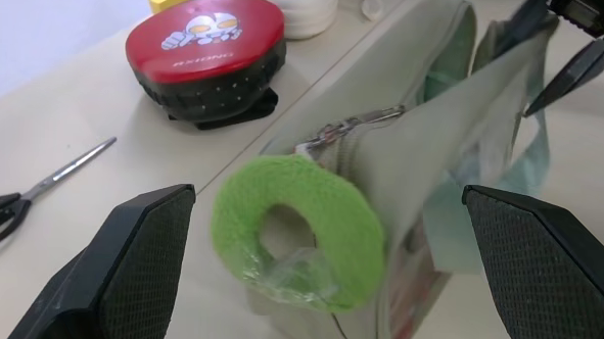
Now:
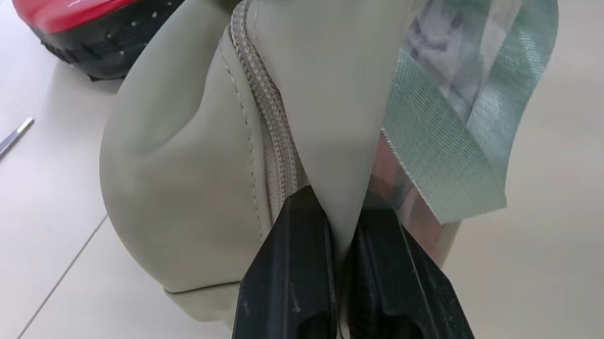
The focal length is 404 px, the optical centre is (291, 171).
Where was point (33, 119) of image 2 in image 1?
[115, 138]
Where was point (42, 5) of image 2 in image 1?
[150, 58]
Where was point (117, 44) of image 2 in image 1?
[201, 100]
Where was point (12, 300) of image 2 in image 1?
hidden
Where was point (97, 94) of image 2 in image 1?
[171, 130]
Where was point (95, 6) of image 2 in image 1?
[194, 71]
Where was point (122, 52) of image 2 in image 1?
[203, 107]
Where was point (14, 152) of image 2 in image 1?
[98, 161]
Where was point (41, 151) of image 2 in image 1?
[119, 165]
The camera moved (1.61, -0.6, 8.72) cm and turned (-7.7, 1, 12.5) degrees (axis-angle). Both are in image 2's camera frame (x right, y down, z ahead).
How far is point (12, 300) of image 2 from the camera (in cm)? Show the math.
Same point in image 1: hidden, so can't triangulate
Depth ≈ 25.2 cm
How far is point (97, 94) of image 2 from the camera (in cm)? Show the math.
Same point in image 1: (171, 130)
Lens distortion: small
Corrected for the turn = (171, 130) rotated by (7.7, -1, -12.5) degrees = (149, 103)
Parallax in x = 149 - 97 = 52 px
Pixels from centre = 149 - 291 = -142 px
Depth = (focal length × move right - pixels from centre × move ahead) / parallax = (404 × 1.61 - (-142) × 8.72) / 52 = (650.44 - (-1238.24)) / 52 = 1888.68 / 52 = 36.3 cm
